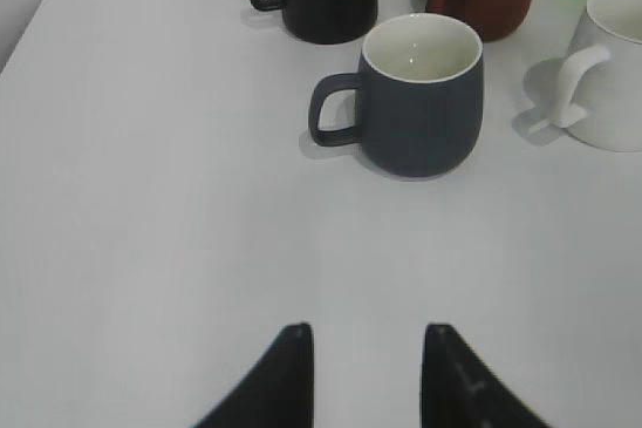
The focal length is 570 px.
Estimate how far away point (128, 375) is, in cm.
31.0
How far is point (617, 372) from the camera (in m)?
0.30
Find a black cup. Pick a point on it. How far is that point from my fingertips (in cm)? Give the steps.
Where the fingertips would meet: at (363, 363), depth ≈ 12.0 cm
Black cup: at (422, 93), depth ≈ 35.0 cm
Ahead = object depth − fingertip depth = 35.0 − 12.0 = 23.0 cm
Right of the fingertips ≈ 4.0 cm
Down from the fingertips ≈ -10.3 cm
Distance = √(ahead² + right² + down²) = √(23.0² + 4.0² + (-10.3)²) = 25.5 cm
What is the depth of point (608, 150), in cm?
41.6
